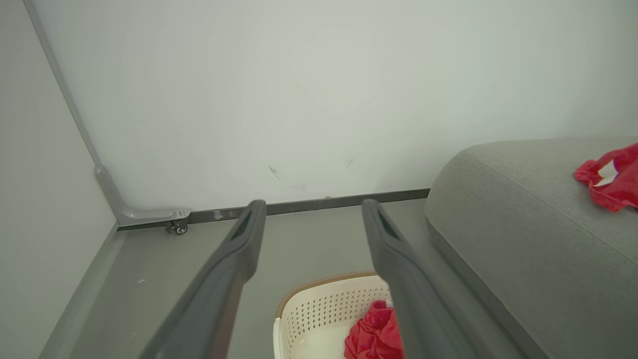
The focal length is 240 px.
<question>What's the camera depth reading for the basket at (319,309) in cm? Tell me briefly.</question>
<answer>Roughly 51.8 cm.</answer>
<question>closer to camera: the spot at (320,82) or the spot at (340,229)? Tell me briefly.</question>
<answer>That's the spot at (320,82).</answer>
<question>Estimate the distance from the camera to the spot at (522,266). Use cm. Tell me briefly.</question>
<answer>44.9 cm.</answer>
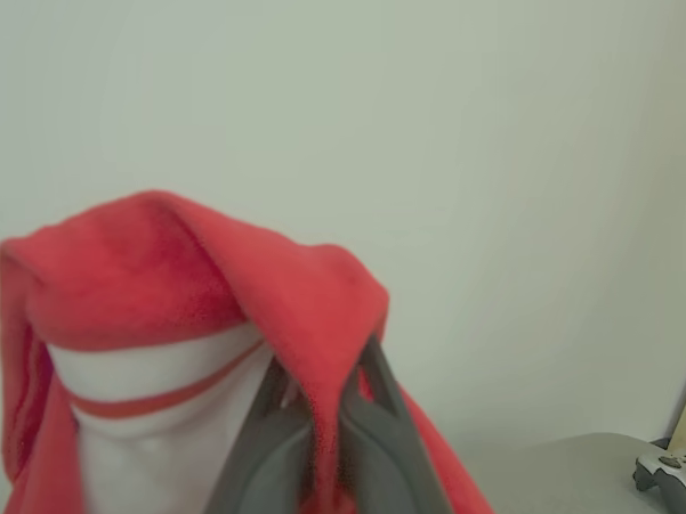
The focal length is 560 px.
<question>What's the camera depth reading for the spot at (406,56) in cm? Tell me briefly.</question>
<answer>Roughly 68.9 cm.</answer>
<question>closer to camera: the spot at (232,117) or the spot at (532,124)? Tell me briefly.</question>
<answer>That's the spot at (232,117).</answer>
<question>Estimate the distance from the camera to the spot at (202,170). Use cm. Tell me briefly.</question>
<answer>61.7 cm.</answer>
